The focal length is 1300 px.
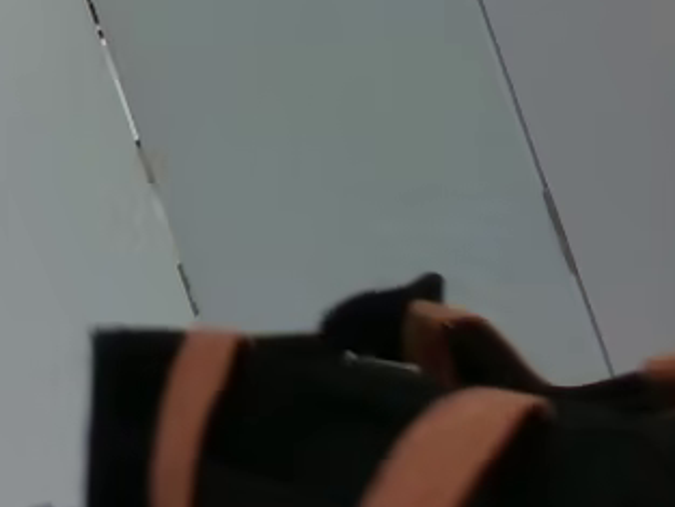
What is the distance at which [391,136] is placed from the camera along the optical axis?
32.52 inches

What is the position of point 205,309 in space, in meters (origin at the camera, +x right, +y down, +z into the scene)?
(-0.106, 0.045, 1.050)

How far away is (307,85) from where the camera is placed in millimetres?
874

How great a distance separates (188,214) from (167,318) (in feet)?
0.29

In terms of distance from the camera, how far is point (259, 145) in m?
0.93

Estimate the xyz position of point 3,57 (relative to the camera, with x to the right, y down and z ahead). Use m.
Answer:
(-0.262, -0.153, 1.002)

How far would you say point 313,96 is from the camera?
87.1 centimetres

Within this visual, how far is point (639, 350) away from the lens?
725 millimetres

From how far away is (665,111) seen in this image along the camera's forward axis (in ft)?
2.21

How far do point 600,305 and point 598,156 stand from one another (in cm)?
8.6

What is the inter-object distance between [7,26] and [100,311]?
23.6cm

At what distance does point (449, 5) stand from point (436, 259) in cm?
16.3

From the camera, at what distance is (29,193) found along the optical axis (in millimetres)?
1000

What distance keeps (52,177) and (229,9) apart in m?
0.21

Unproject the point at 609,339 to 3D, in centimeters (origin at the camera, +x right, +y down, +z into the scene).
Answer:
(14.9, 4.7, 74.0)

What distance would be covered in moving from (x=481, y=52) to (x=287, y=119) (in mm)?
191

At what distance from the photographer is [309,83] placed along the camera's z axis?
87.2 centimetres

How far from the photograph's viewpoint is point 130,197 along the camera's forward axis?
41.39 inches
